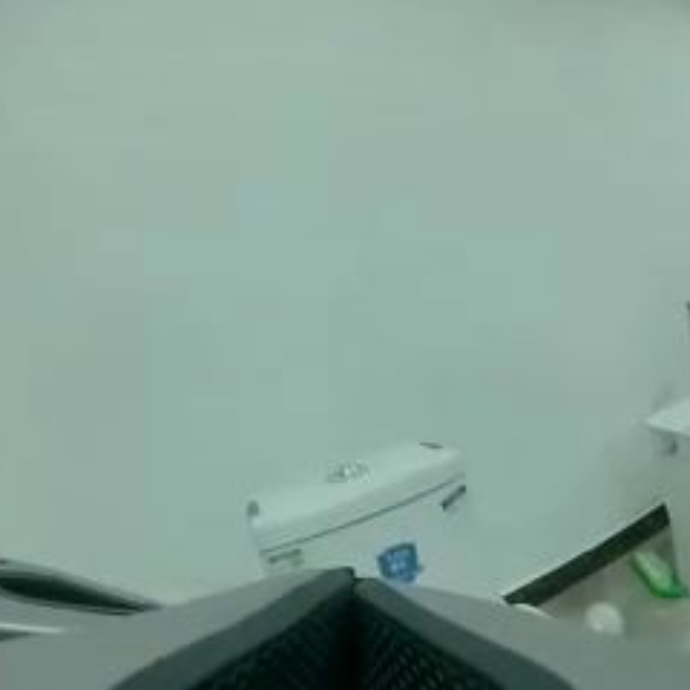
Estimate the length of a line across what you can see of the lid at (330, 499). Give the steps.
Actual size ≈ 31.5 cm
Edges: (254, 528), (456, 453)
Size in pixels = √((456 - 254)² + (528 - 453)²) = 215 px
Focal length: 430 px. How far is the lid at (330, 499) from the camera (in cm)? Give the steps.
Distance = focal length × actual size / size in pixels = 430 × 31.5 / 215 = 63.0 cm
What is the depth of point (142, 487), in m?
0.868
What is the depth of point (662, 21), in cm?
142.1
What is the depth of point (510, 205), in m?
1.140
